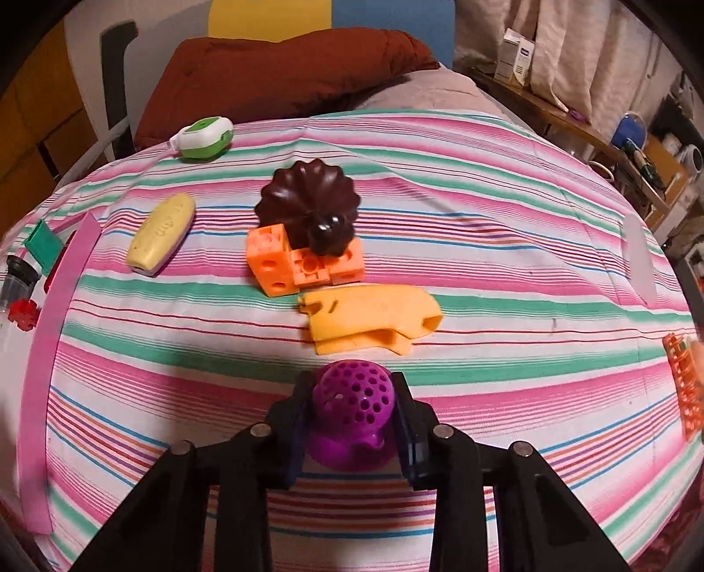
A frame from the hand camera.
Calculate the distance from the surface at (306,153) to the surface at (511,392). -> 258 mm or so.
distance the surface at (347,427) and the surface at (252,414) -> Close to 59 mm.
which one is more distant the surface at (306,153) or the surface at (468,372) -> Farther: the surface at (306,153)
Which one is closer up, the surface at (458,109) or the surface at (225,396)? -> The nearer one is the surface at (225,396).
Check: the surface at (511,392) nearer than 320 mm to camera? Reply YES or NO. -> YES
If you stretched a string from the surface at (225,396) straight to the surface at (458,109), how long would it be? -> roughly 482 mm
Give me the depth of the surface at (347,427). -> Roughly 86 mm from the viewpoint.
